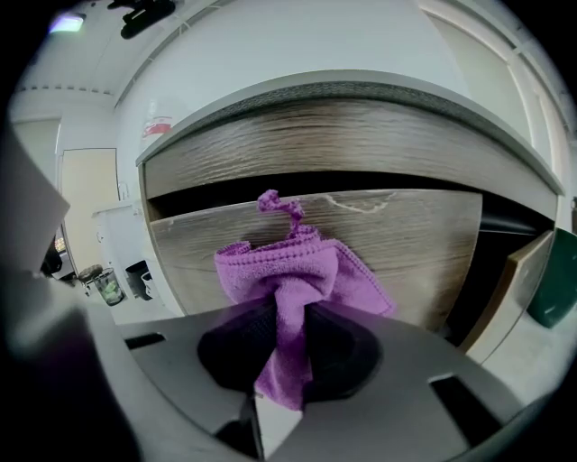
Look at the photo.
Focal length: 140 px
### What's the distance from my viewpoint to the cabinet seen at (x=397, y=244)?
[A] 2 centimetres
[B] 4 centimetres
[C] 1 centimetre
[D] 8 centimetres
D

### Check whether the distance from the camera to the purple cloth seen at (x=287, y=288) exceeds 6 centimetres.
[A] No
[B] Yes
B

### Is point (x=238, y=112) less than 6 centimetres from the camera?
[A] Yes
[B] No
B

